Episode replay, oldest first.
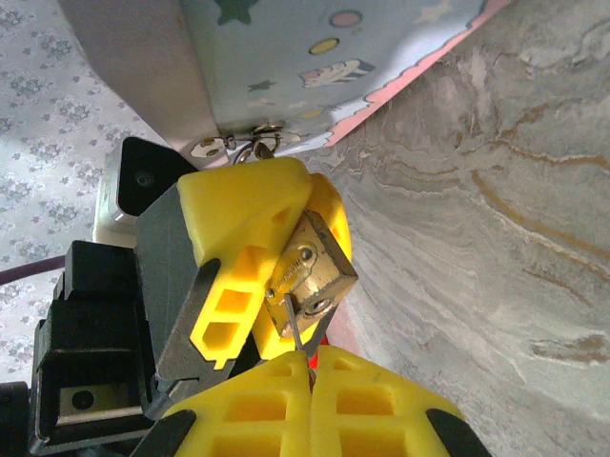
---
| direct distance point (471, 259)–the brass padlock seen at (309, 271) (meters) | 0.052 |
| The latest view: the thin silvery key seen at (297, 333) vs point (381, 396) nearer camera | point (381, 396) |
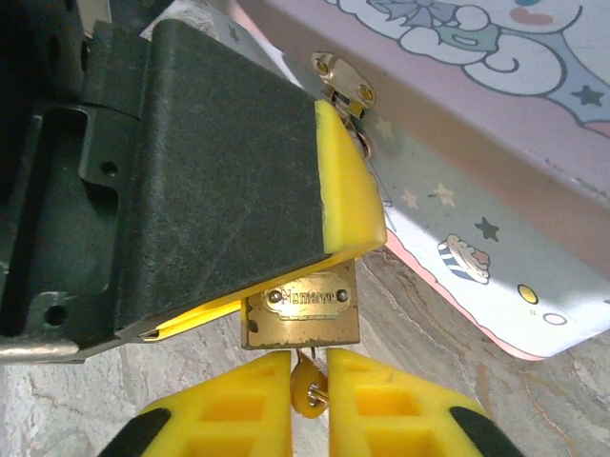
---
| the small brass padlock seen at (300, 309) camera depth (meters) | 0.091 |
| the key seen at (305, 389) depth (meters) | 0.088 |
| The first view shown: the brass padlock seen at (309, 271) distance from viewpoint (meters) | 0.105 |
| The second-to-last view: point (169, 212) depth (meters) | 0.116 |
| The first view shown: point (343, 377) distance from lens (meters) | 0.074 |
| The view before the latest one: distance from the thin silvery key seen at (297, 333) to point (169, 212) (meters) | 0.054 |
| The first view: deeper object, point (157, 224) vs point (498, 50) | point (157, 224) |
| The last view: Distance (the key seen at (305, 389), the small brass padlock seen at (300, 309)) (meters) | 0.018 |
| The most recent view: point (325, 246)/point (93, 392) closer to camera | point (325, 246) |
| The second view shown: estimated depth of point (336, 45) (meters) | 0.097 |
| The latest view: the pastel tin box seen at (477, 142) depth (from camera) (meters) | 0.077 |
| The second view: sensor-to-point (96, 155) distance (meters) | 0.062 |
